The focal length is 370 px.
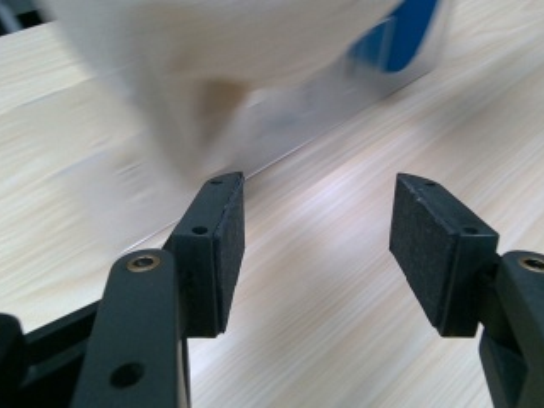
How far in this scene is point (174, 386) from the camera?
0.158 feet

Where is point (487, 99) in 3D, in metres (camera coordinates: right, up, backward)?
(0.173, 0.084, -0.284)

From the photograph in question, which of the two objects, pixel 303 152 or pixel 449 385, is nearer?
pixel 449 385

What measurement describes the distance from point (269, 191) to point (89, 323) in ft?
0.551

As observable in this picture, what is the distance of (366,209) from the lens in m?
0.219

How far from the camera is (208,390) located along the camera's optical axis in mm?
162

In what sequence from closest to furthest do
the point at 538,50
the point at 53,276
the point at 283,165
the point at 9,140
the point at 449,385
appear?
the point at 449,385 < the point at 53,276 < the point at 283,165 < the point at 9,140 < the point at 538,50

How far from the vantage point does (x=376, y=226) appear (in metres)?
0.211

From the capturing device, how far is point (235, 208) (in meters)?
0.102

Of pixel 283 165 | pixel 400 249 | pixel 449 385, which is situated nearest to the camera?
pixel 400 249

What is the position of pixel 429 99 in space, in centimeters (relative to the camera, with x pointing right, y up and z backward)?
(12.7, 8.4, -28.8)

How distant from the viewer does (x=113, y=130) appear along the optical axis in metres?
0.286

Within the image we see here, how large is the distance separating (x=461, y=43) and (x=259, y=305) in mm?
324

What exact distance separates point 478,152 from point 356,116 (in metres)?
0.090

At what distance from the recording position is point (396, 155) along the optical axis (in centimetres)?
24.8

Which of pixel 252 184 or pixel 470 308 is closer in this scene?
pixel 470 308

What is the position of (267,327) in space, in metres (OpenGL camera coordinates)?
(-0.002, -0.059, -0.178)

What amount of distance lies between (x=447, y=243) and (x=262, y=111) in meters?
0.155

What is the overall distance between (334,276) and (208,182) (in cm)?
10.4

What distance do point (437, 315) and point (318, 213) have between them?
0.458 ft

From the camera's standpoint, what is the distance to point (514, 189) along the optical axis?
8.72 inches

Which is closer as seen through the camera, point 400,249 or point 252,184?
point 400,249

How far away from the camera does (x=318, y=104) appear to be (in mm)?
242
